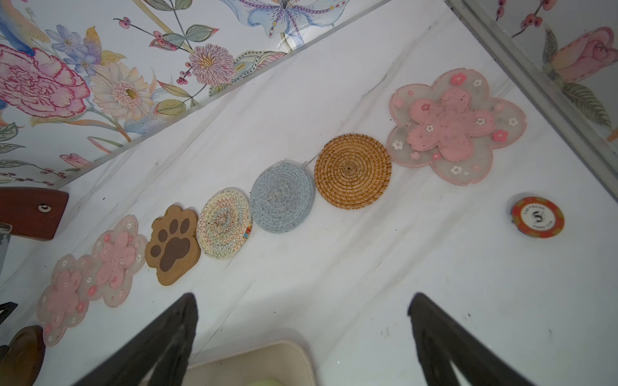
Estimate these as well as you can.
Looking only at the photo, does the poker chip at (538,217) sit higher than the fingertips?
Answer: Yes.
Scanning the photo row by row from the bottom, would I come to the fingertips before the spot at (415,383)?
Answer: No.
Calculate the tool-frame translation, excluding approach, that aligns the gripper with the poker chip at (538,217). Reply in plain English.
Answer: In the tool frame, pointing the fingers straight at the poker chip at (538,217) calls for a shift of 24.6 cm right and 4.3 cm down.
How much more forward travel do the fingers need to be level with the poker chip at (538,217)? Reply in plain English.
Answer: To be level with the poker chip at (538,217), the gripper must still advance 11.9 cm.
